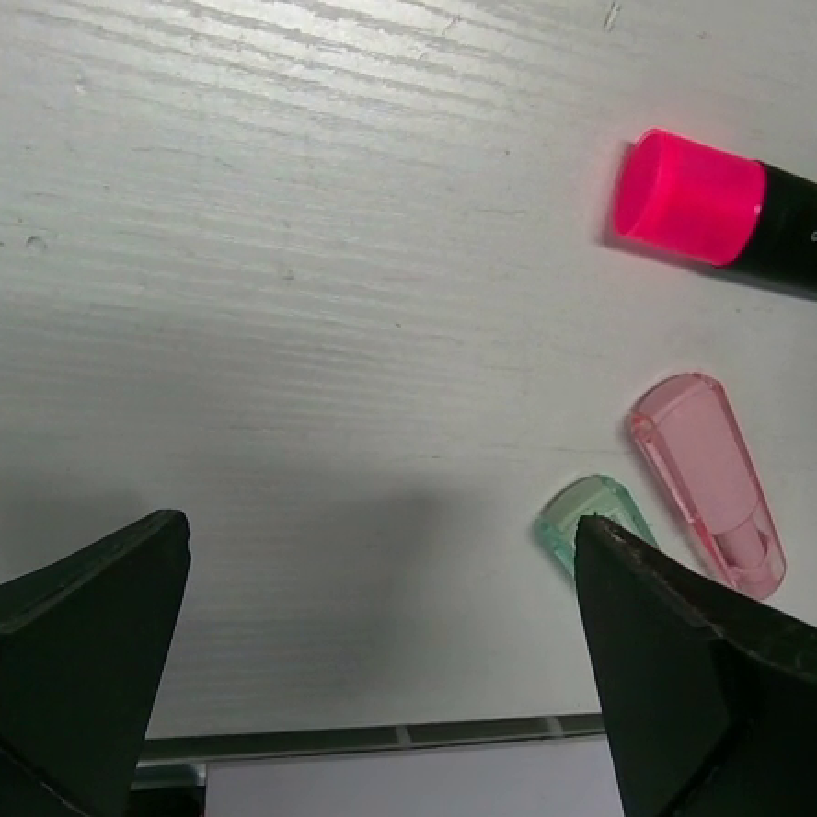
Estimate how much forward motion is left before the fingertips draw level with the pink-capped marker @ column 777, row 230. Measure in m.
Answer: 0.078 m.
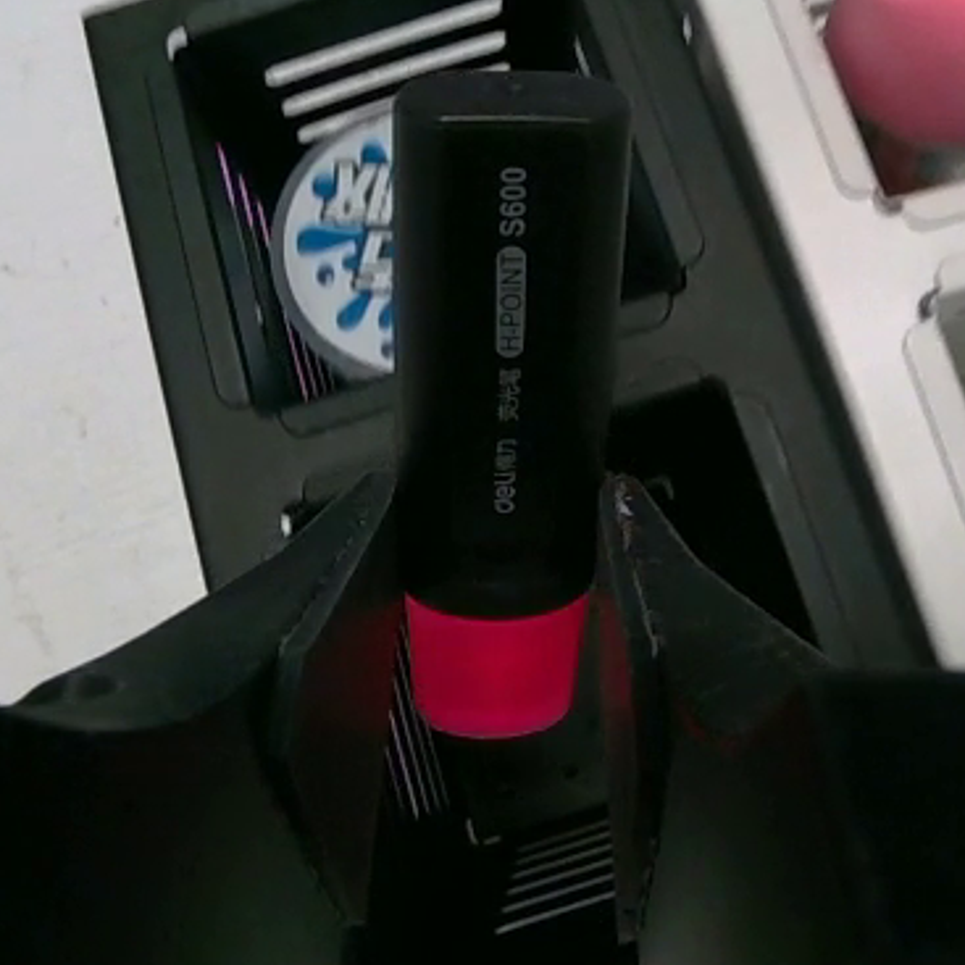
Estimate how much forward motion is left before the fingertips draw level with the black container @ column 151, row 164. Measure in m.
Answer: 0.065 m.
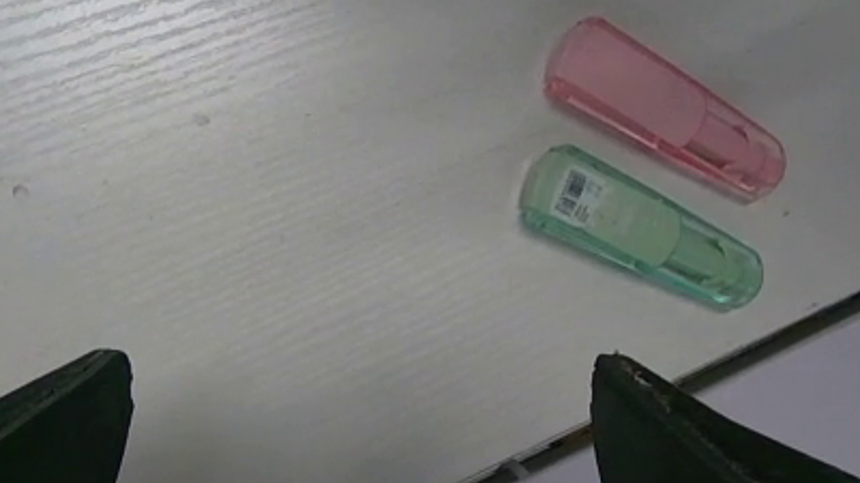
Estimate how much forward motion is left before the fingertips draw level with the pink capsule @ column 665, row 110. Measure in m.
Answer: 0.122 m.
